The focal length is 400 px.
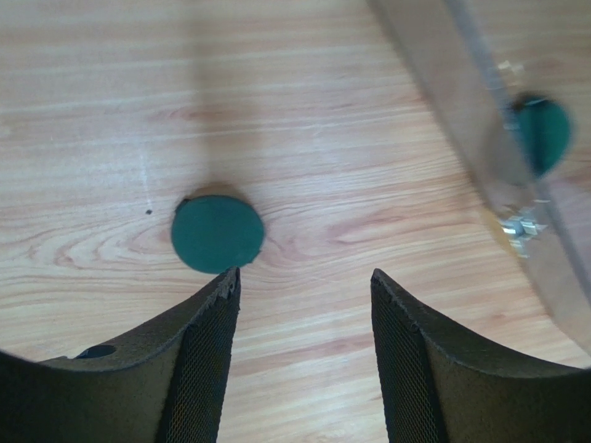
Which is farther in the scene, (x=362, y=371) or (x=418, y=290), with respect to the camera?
(x=362, y=371)

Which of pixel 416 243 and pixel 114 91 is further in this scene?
pixel 416 243

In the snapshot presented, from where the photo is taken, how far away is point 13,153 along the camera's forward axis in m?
0.197

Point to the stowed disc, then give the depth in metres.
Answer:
(543, 135), 0.242 metres

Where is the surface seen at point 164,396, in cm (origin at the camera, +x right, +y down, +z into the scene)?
(-2.3, 3.1, 7.0)

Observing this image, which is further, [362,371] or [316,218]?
[362,371]

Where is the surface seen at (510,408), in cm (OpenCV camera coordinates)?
(2.7, 2.3, 4.8)

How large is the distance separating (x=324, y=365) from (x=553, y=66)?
251 mm

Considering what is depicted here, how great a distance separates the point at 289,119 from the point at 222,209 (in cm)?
6.2

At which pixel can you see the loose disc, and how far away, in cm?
[216, 234], 23.2 cm

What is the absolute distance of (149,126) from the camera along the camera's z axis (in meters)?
0.204

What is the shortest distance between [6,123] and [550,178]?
0.324 m

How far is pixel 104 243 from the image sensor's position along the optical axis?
224 mm

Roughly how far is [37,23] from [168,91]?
0.195ft

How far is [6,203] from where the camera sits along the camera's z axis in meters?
0.205

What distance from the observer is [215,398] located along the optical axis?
10.9cm

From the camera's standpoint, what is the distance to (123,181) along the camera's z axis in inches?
8.37

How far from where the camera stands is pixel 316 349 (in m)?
0.291

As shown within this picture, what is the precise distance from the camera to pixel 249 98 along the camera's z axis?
0.208 metres
